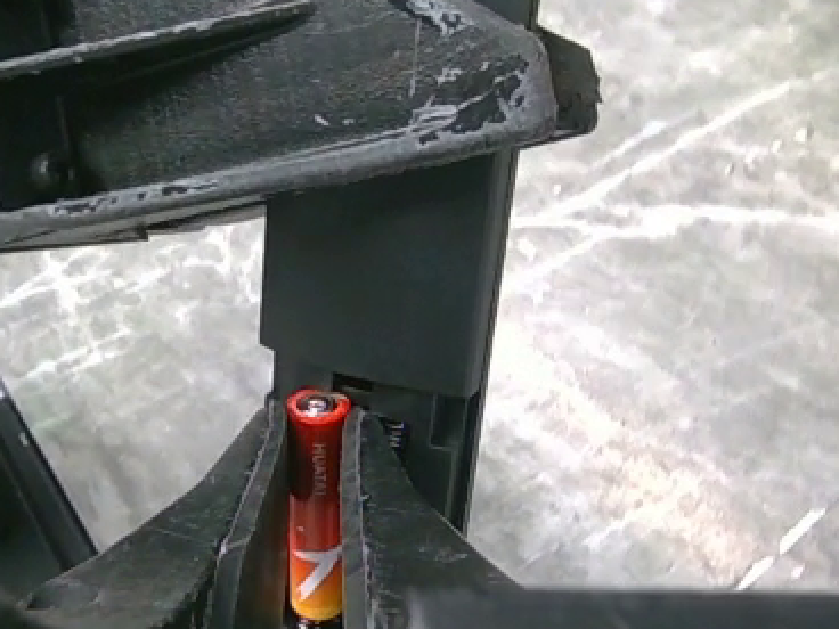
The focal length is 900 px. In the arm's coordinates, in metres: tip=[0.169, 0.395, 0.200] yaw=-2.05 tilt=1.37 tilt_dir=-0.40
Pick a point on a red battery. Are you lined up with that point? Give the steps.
Red battery: pixel (315, 411)
Going straight down, the gripper lands at: (317, 432)
Offset right in the image ≈ 0.002 m
Offset up in the image ≈ 0.000 m
Image right, in the arm's axes = (cos(yaw), sin(yaw)) = (cos(-2.05), sin(-2.05)) = (-0.461, -0.887)
Image up, in the arm's axes = (-sin(yaw), cos(yaw)) = (0.887, -0.461)
Move = offset right × image right + offset up × image up = 0.002 × (-0.461, -0.887) + 0.000 × (0.887, -0.461) = (-0.001, -0.002) m
Target = tip + move = (0.169, 0.395) + (-0.001, -0.002) = (0.168, 0.393) m
Distance to move = √((-0.001)² + (-0.002)²) = 0.002 m
Lined up (within 0.02 m)? 0.002 < 0.02, so yes
